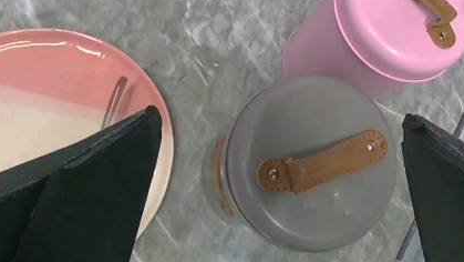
the pink plate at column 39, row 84 lateral side relative to the gripper: left
end effector to the grey cylindrical container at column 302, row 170 axial: 2.9 centimeters
the pink plate forward offset from the fingertips along the tool axis: 13.5 centimeters
the grey cylindrical container lateral offset from jaws: right 0.8 centimeters
